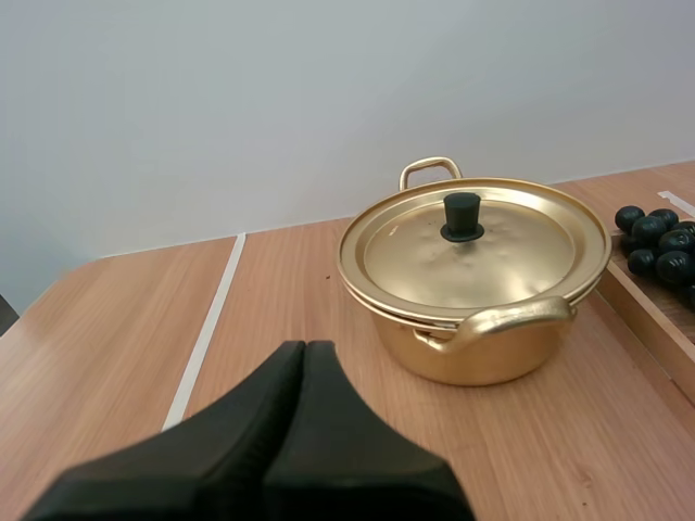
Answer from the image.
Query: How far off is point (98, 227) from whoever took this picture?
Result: 19.4 inches
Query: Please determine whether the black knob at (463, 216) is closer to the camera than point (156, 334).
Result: yes
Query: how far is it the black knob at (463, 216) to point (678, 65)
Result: 13.5 inches
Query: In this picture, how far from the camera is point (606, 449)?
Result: 8.6 inches
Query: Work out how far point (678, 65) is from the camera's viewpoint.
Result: 16.4 inches
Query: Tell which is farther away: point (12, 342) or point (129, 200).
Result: point (129, 200)
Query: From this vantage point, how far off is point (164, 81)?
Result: 16.1 inches
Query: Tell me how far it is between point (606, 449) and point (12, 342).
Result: 19.2 inches
